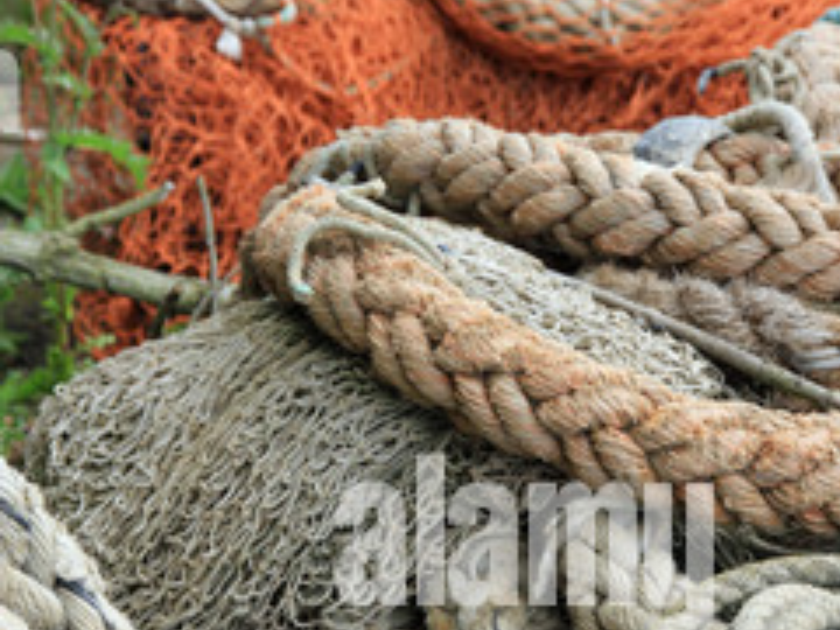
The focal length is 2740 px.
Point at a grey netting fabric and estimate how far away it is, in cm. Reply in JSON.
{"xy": [274, 474], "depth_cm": 203.6}
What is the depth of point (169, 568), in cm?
203.9
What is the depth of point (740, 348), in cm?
217.7
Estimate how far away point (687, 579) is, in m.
1.973
